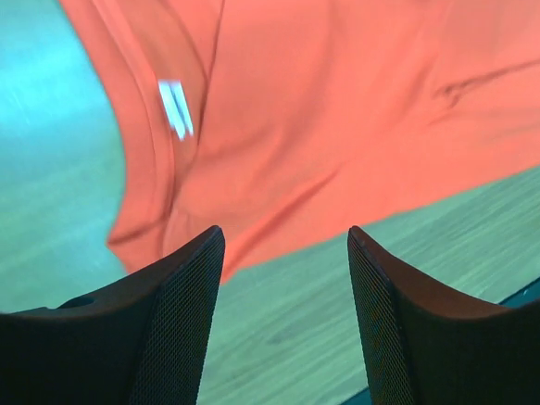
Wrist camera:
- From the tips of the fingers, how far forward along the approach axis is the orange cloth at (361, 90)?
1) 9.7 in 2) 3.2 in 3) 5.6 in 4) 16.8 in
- 3
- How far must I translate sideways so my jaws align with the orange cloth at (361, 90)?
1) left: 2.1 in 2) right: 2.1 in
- 2
